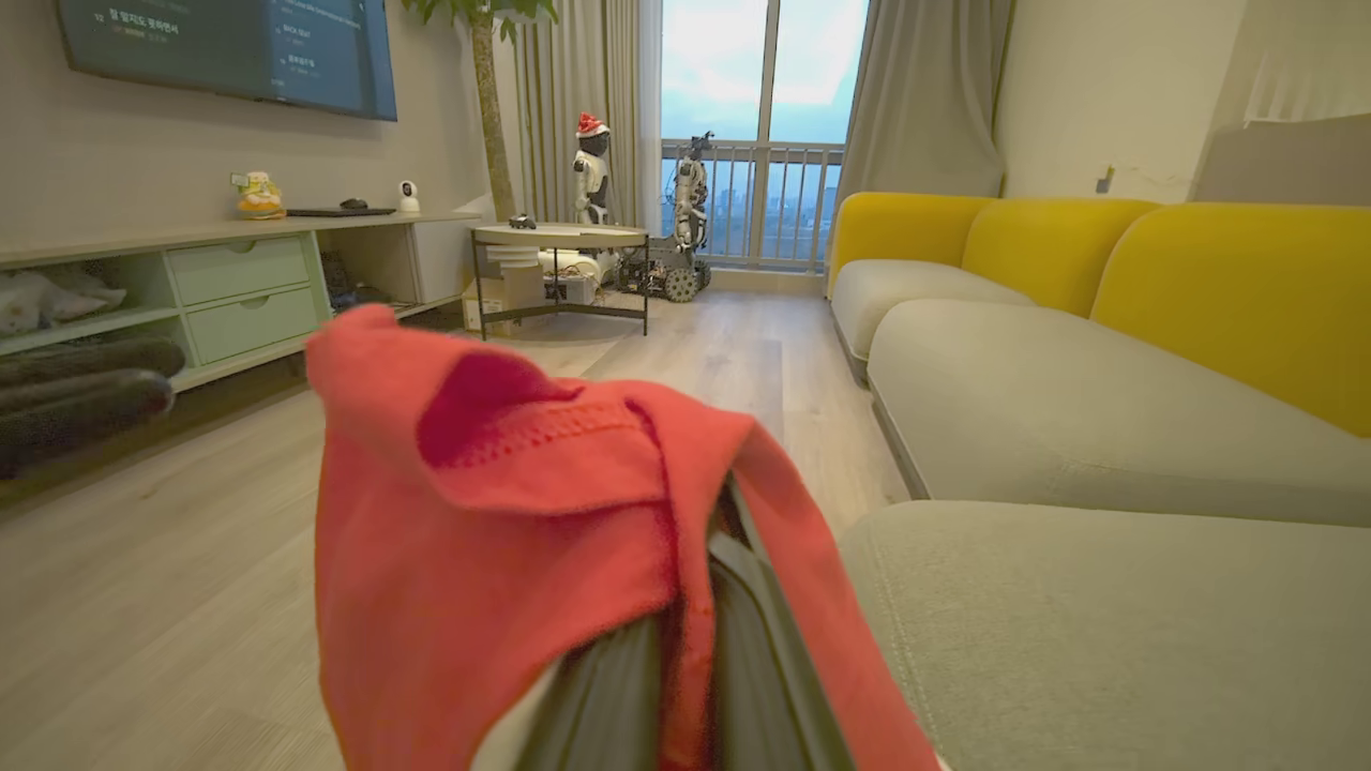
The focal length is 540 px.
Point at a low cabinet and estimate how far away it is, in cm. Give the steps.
Pixel: (235, 290)
Endpoints: (231, 223), (250, 366)
Size in pixels = sqrt((250 - 231)**2 + (366 - 223)**2) = 144 px
Physical size ~ 38.3 cm
Distance = focal length * physical size / size in pixels = 540 * 38.3 / 144 = 143.6 cm
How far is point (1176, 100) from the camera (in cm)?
167.1
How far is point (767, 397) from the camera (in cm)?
176.9
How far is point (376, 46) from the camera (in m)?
2.134
